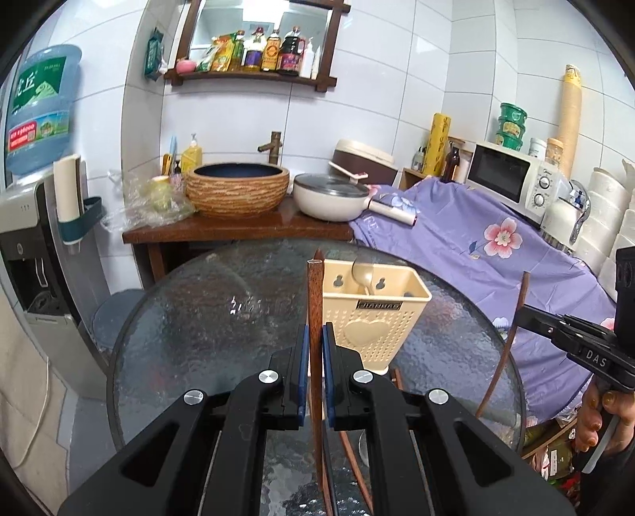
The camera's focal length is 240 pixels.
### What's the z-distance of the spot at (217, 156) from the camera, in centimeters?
97.0 centimeters

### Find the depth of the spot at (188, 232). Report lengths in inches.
26.4 inches

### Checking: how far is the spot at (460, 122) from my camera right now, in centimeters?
99.1 centimeters

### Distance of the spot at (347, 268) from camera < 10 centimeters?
no

